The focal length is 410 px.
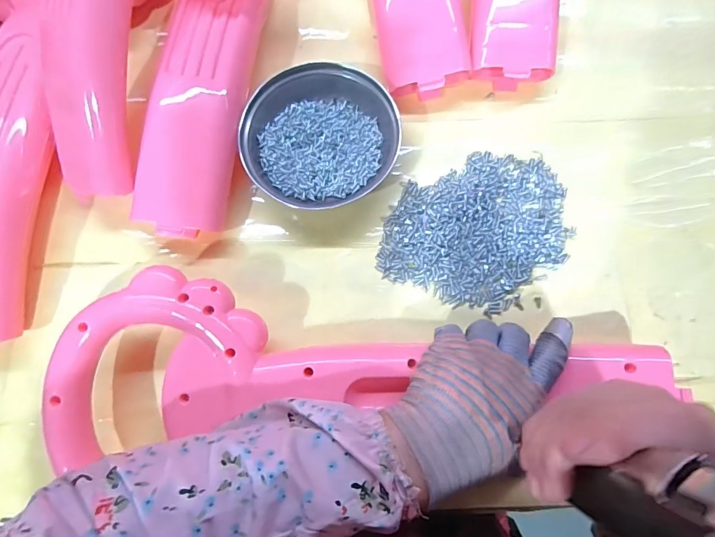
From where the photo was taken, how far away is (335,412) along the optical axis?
26.0 centimetres

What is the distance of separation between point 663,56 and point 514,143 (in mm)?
183

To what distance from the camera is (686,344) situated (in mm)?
349

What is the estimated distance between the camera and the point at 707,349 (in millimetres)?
349

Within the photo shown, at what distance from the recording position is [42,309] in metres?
0.368

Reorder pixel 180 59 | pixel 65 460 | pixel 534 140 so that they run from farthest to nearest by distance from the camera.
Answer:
pixel 534 140 → pixel 180 59 → pixel 65 460

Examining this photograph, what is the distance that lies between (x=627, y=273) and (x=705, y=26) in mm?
283

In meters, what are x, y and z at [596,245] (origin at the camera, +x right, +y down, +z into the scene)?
(0.214, -0.021, 0.368)

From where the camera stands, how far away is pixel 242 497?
23.0cm

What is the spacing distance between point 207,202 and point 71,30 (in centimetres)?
15.5

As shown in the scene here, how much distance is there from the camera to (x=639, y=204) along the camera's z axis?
1.255 ft

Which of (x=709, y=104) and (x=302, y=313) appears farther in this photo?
(x=709, y=104)

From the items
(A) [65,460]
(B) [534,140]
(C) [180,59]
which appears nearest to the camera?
(A) [65,460]

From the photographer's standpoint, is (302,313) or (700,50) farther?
(700,50)

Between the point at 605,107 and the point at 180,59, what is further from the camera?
the point at 605,107

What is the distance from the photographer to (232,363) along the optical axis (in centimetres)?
30.8

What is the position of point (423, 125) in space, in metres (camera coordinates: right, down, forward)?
(0.065, -0.139, 0.402)

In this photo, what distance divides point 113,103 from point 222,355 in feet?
0.725

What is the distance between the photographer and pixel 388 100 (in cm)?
36.1

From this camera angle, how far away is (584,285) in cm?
36.2

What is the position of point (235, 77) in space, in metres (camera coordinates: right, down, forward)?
(-0.109, -0.170, 0.367)

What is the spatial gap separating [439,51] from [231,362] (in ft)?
1.053

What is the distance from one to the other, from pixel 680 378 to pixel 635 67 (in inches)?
11.86
